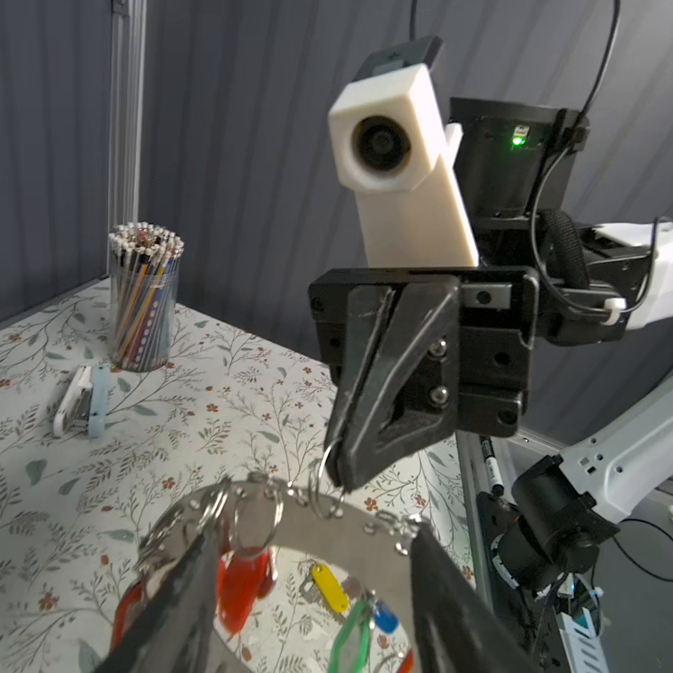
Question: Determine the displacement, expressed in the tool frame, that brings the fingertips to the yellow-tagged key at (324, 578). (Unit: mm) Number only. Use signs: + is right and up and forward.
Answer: [16, -296, 184]

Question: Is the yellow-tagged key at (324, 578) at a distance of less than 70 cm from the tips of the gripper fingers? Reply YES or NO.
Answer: YES.

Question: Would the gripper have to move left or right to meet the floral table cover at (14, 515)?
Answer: left

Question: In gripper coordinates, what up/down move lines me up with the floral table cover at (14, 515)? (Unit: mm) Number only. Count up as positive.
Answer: -214

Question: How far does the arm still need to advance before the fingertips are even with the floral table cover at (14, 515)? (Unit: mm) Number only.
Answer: 192

